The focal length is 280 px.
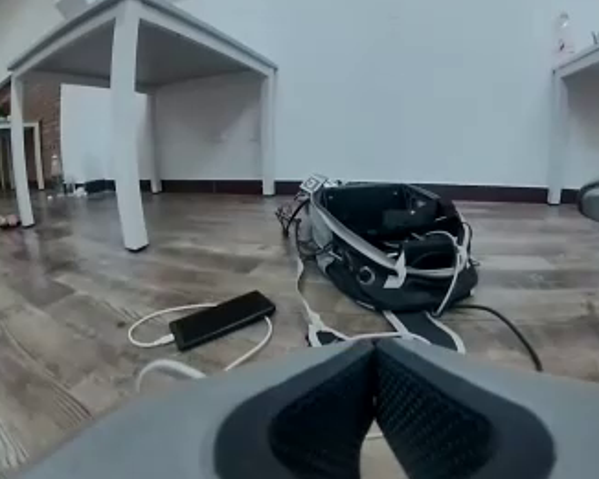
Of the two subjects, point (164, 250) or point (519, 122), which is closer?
point (164, 250)

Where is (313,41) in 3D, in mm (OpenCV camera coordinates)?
(25, -1079, 1318)

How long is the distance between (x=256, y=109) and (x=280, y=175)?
41.4 centimetres

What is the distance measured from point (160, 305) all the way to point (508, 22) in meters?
1.816

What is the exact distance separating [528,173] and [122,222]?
1.761 m

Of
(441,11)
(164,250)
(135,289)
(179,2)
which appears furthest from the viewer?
(179,2)

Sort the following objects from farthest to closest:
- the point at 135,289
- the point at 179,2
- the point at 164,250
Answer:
the point at 179,2
the point at 164,250
the point at 135,289

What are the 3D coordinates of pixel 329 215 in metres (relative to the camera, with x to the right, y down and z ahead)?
(0.059, -0.047, 0.551)

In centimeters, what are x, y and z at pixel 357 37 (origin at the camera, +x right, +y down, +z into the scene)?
(25.5, -106.6, 122.6)

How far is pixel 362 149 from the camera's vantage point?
1404 millimetres

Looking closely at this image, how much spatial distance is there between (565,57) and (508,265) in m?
1.326

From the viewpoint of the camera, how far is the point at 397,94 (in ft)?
4.086

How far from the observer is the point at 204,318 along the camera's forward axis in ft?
1.531

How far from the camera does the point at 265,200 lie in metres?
1.478

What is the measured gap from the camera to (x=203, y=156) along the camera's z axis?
5.847ft

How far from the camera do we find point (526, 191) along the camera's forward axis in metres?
1.127

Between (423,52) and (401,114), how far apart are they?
0.355 m

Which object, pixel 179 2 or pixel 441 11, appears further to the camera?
pixel 179 2

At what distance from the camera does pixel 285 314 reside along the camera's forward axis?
484mm

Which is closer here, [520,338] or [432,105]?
[520,338]

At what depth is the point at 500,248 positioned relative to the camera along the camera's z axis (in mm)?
641

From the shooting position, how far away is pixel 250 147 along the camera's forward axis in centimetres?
164.1

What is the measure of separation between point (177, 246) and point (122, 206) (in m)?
0.199
